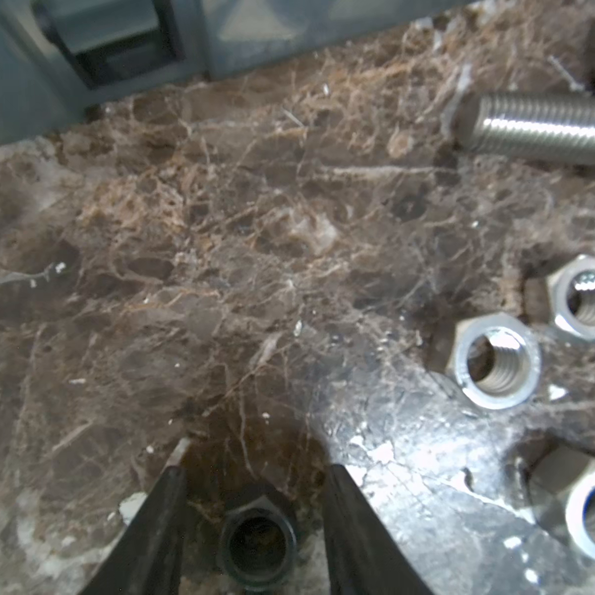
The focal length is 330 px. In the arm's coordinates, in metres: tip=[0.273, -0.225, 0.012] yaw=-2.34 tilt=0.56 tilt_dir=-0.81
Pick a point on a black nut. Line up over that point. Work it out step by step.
Black nut: at (258, 536)
Where the gripper would land: (253, 484)
Offset right in the image ≈ 0.001 m
Offset up in the image ≈ -0.016 m
Image right, in the arm's axes = (cos(yaw), sin(yaw)) = (cos(-2.34), sin(-2.34)) = (-0.696, -0.718)
Image up, in the arm's axes = (-sin(yaw), cos(yaw)) = (0.718, -0.696)
Move = offset right × image right + offset up × image up = 0.001 × (-0.696, -0.718) + (-0.016) × (0.718, -0.696) = (-0.012, 0.010) m
Target = tip + move = (0.273, -0.225) + (-0.012, 0.010) = (0.261, -0.215) m
Length of the move = √((-0.012)² + 0.010²) = 0.016 m
Lined up already (within 0.02 m)? 0.016 < 0.02, so yes
